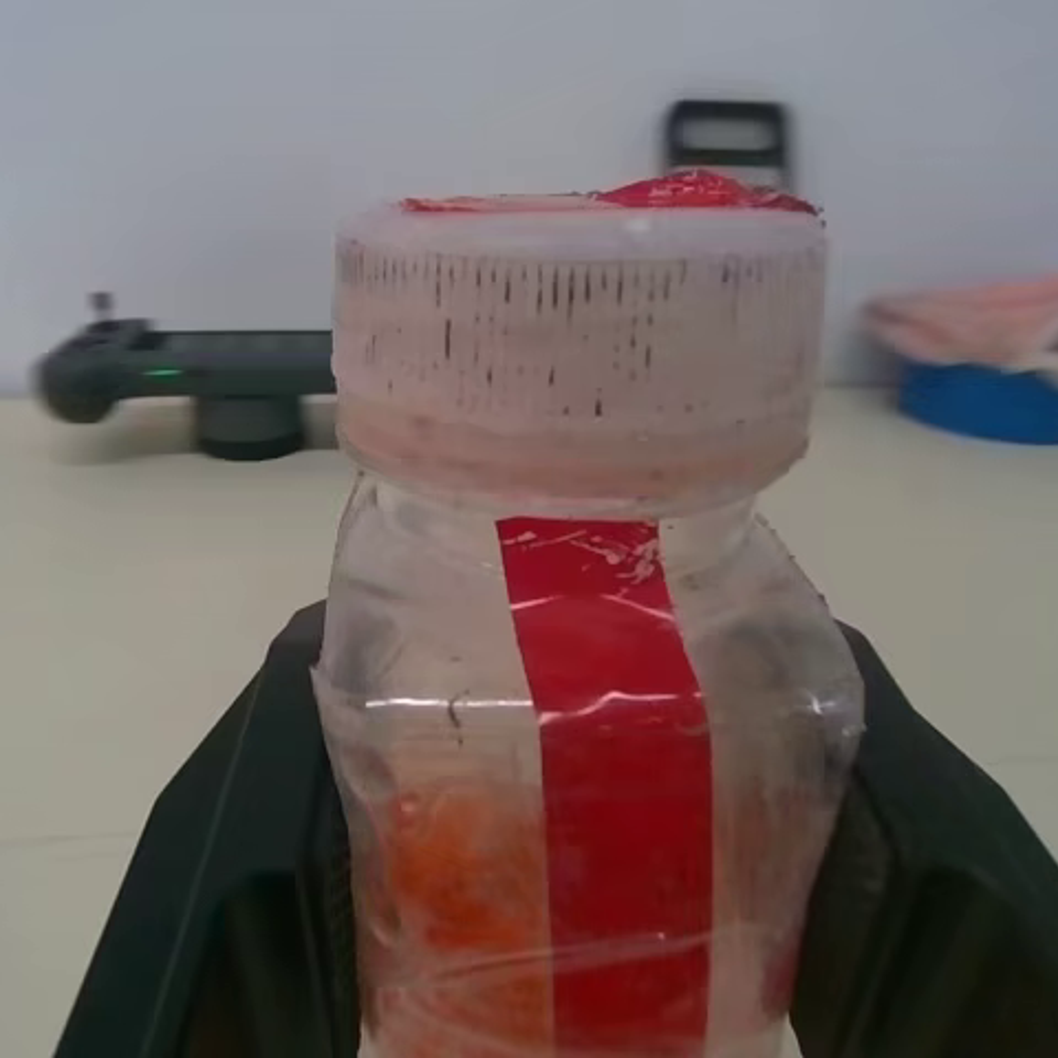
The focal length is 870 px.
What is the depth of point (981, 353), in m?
0.525
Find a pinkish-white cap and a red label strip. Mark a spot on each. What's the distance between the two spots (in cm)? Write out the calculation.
Pinkish-white cap: pixel (571, 347), depth ≈ 5.8 cm
Red label strip: pixel (627, 739), depth ≈ 5.7 cm
Difference in the image plane ≈ 2.6 cm
Depth difference = 5.8 - 5.7 = 0.1 cm
Straight-line distance = √(difference in the image plane² + depth difference²) = √(2.6² + 0.1²) = 2.6 cm
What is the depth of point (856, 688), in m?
0.065
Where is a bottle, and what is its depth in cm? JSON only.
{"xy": [587, 684], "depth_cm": 5.9}
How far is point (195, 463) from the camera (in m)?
0.467
